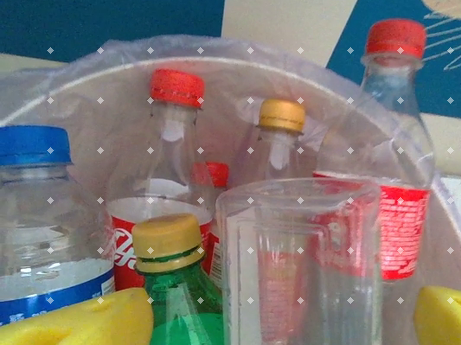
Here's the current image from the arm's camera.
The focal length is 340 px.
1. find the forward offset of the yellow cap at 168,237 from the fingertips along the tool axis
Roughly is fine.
5 centimetres ahead.
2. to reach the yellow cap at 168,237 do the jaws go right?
No
